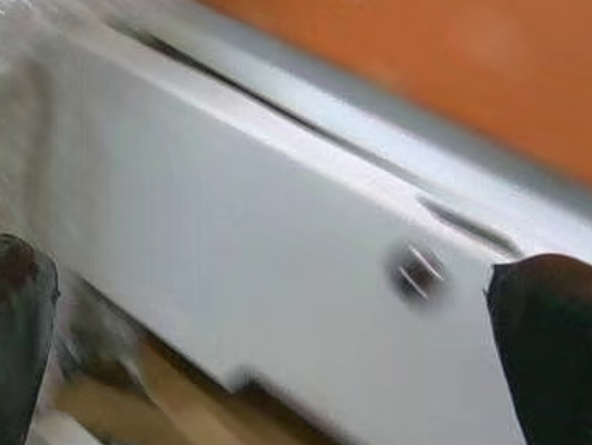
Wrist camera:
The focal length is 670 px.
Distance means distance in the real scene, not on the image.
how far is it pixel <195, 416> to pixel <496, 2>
31.7 centimetres.
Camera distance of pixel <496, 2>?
23.0 centimetres.
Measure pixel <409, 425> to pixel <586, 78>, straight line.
15.5 centimetres.
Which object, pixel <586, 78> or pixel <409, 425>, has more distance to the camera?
Pixel <409, 425>.
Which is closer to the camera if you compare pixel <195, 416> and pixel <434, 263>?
Pixel <434, 263>.
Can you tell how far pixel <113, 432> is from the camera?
42.8 centimetres.
